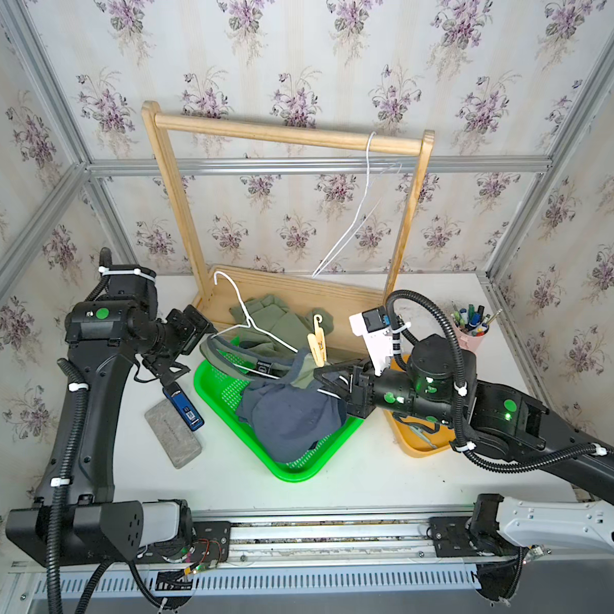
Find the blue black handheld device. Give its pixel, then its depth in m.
(195, 423), 0.883 m
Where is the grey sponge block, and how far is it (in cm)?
(181, 445), 84.2 cm
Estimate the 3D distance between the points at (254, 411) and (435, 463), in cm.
42.7
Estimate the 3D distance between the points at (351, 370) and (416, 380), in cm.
11.3
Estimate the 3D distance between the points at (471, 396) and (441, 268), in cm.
91.3
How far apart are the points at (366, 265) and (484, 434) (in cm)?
87.4
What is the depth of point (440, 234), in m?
1.19
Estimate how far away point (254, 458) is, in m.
0.77
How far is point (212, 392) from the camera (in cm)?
95.5
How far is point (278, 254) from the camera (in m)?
1.22
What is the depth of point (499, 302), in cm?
122.5
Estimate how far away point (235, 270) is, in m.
1.20
